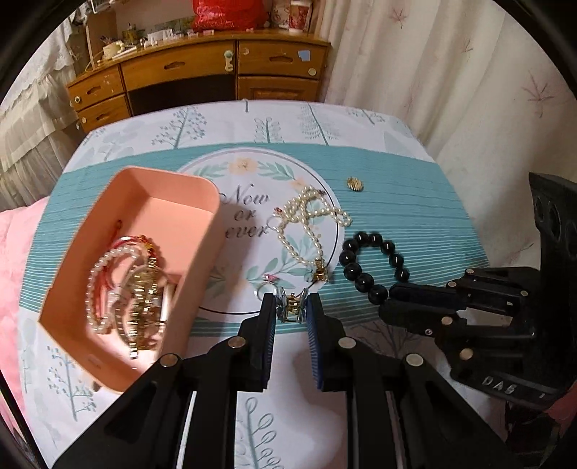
[request] If I'm looking through this camera, how far away is the spot at pixel <165, 258> in millimeters? No need to be exact. Leave out the unit.
[reply] 177
[request] If I'm looking through this camera, how far away is the tabletop located at <415, 202> in millimeters? No need to be exact. Leave out the unit.
[reply] 251
[request] If I'm looking through this camera, how far away is the pink tray located at <202, 202> in millimeters? No need to be exact. Leave out the unit.
[reply] 193
[request] If I'm looking through this camera, how far away is the gold clip located at <290, 311> in millimeters? No need to be exact. Leave out the unit.
[reply] 124
[request] If I'm looking through this camera, how far away is the spot at pixel <166, 87> in millimeters? No need to be exact. Leave out the unit.
[reply] 633
